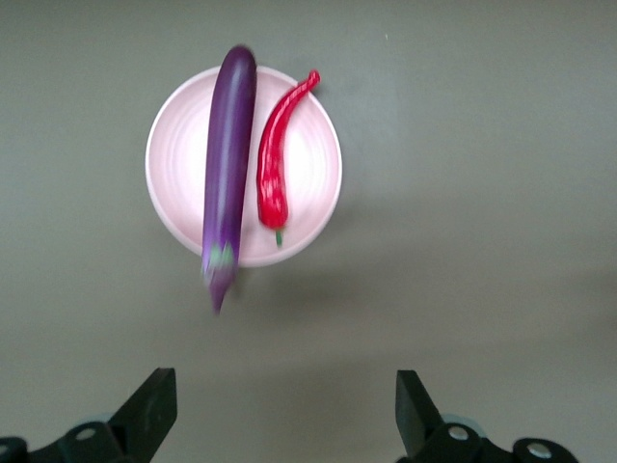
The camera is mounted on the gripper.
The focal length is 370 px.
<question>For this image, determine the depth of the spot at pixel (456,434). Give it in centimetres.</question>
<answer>That's 10.3 cm.</answer>
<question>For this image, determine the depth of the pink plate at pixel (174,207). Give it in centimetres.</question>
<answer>That's 38.8 cm.</answer>
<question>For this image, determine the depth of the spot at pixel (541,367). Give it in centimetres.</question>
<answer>That's 44.6 cm.</answer>
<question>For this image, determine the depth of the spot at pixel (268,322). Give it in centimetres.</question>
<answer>That's 42.7 cm.</answer>
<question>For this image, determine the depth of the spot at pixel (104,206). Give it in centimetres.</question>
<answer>That's 40.0 cm.</answer>
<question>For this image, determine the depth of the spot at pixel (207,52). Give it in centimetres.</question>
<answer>That's 37.8 cm.</answer>
